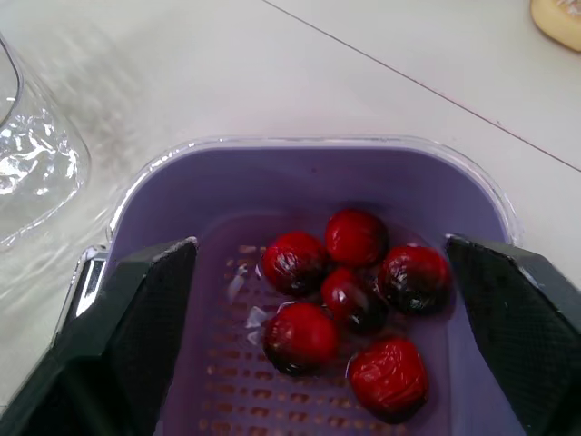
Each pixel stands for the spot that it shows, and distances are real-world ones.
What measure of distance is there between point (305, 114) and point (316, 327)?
14.5cm

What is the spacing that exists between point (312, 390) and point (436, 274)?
0.246 ft

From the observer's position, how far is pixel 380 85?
0.24m

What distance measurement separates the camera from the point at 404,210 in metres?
0.16

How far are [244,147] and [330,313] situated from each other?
3.21 inches

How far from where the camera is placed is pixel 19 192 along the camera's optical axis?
246 millimetres

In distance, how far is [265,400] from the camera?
0.16m

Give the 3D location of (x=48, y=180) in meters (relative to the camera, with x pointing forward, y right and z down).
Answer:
(0.247, -0.171, -0.026)

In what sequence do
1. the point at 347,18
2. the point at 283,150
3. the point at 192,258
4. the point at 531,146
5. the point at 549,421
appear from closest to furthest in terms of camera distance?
the point at 549,421 → the point at 192,258 → the point at 283,150 → the point at 531,146 → the point at 347,18

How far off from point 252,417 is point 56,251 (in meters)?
0.16

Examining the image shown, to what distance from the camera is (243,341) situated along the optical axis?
172mm

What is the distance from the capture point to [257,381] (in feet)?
0.54

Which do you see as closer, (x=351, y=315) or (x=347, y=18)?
(x=351, y=315)

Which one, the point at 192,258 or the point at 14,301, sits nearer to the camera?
the point at 192,258

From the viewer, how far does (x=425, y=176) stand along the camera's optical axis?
0.14 meters

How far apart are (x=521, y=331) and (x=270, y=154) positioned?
10.3 cm

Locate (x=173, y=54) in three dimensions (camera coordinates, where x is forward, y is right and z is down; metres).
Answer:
(0.283, -0.095, -0.130)

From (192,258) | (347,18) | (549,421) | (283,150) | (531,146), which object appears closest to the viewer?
(549,421)

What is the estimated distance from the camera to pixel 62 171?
0.25 meters

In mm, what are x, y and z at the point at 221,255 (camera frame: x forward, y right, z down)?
(188, -37, 20)

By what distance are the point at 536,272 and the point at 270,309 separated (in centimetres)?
12.7

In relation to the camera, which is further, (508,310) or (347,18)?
(347,18)

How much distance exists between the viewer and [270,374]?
0.540 ft
